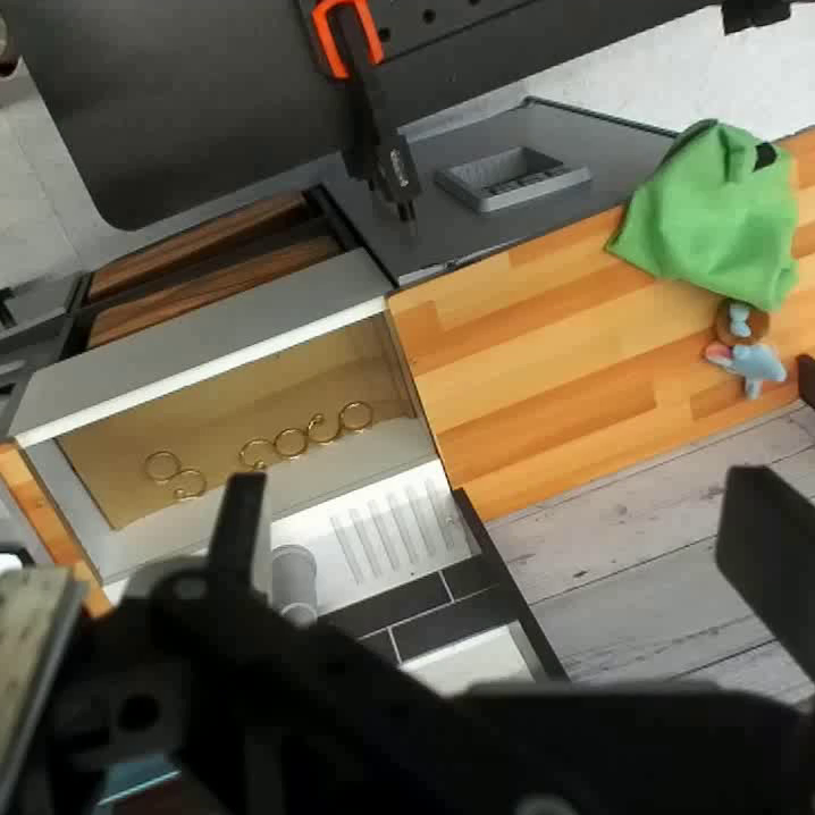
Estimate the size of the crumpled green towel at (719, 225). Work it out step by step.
Physical span ≈ 13.9 cm
Edge pixels: (690, 285), (761, 140)
Span in the image = √((761 - 690)² + (285 - 140)²) = 161 px
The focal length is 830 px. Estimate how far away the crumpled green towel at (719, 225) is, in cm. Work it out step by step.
Distance = focal length · physical span / span in the image = 830 · 13.9 / 161 = 71.7 cm
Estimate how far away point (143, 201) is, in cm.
48.4
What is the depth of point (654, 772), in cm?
8.4
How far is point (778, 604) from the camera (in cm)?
14.1
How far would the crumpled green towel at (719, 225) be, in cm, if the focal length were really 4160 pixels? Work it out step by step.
Distance = focal length · physical span / span in the image = 4160 · 13.9 / 161 = 359.2 cm
